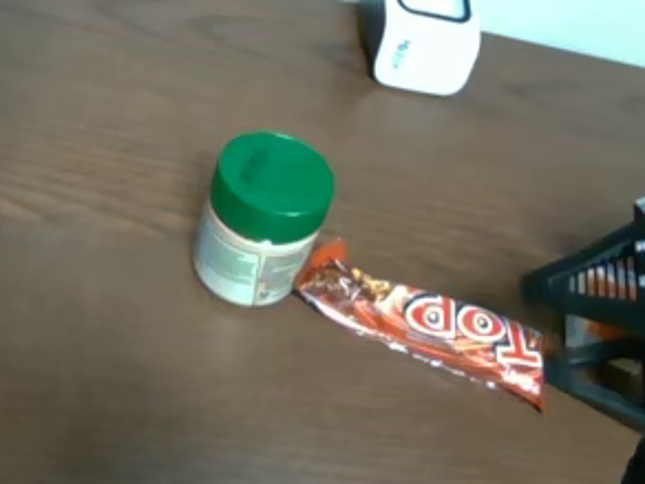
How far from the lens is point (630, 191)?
62.9 centimetres

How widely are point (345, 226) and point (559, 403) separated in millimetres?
176

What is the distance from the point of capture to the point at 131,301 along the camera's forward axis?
40.3 centimetres

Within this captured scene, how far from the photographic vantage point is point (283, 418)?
0.386m

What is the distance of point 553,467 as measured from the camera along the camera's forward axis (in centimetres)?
42.1

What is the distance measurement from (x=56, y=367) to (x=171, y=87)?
0.250 meters

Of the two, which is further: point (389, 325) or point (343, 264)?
point (343, 264)

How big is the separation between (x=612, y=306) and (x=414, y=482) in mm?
139

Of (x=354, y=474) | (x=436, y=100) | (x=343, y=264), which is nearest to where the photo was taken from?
(x=354, y=474)

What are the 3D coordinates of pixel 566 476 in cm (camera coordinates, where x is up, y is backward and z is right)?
(-13.3, -41.9, 13.9)

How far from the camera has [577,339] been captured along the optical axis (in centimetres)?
46.9

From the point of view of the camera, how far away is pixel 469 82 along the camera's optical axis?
667 millimetres

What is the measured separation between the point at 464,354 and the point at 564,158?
27.3 cm

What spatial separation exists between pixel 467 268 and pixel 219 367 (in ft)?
0.653

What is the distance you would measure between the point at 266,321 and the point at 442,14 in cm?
32.5

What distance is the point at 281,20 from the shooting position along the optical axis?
639mm

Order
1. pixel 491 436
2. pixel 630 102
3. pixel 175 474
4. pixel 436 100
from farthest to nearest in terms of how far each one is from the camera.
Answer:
1. pixel 630 102
2. pixel 436 100
3. pixel 491 436
4. pixel 175 474

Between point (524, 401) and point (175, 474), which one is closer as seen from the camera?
point (175, 474)

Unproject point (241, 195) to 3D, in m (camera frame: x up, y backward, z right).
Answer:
(0.024, -0.363, -0.041)

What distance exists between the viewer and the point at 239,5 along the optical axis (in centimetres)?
63.8

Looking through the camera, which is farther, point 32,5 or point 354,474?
point 32,5

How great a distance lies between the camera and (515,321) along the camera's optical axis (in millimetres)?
486

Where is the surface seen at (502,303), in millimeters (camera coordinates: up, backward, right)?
(-41, -492, 121)
